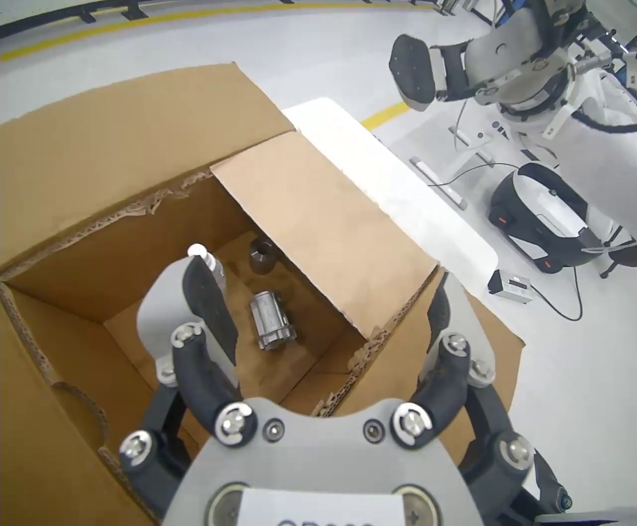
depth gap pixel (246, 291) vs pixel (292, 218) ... 9.8 centimeters
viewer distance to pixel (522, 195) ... 135.3 centimeters
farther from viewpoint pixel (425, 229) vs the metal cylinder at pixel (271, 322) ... pixel (425, 229)
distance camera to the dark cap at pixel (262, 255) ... 31.4 centimeters
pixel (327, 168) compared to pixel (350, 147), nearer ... pixel (327, 168)
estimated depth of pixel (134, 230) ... 21.6 centimeters
